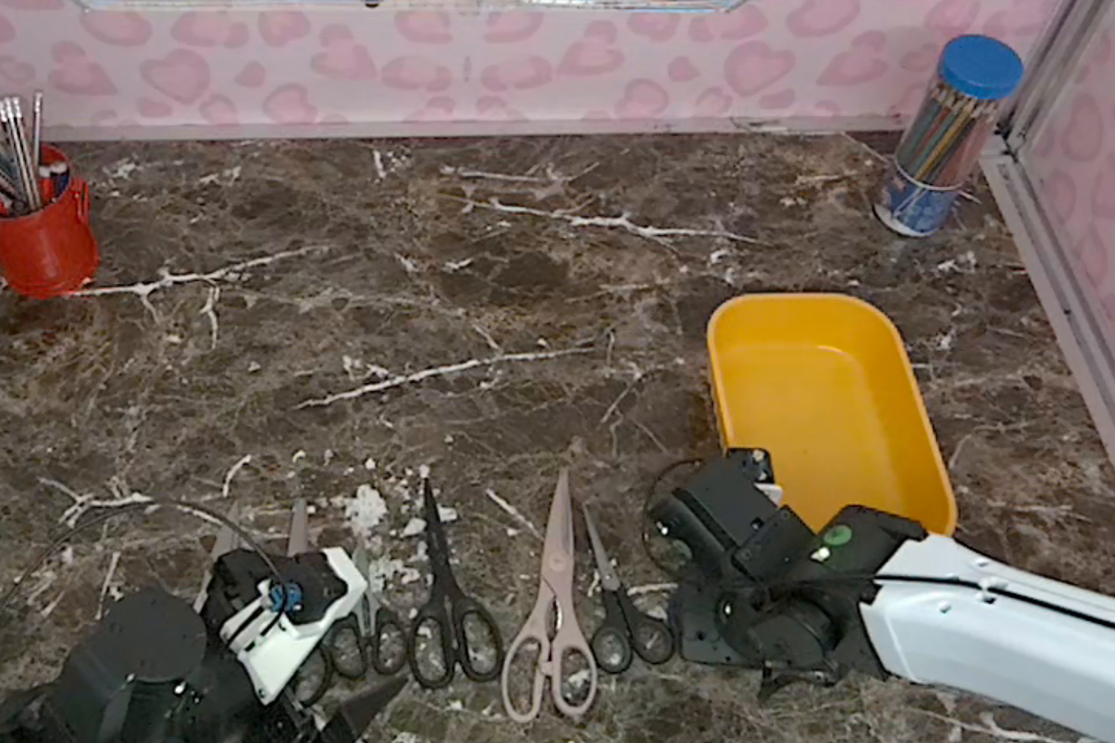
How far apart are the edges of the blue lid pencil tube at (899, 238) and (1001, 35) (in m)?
0.22
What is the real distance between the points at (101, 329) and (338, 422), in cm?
24.9
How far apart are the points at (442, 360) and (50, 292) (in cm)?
38.7
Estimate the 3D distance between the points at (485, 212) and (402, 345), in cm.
17.7
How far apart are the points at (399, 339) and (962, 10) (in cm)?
65.7
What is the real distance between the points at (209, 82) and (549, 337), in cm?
46.0
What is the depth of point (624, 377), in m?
1.04
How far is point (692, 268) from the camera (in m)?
1.11
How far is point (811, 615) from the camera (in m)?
0.62
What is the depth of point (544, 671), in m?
0.86
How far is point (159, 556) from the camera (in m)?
0.94
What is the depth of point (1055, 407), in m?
1.01
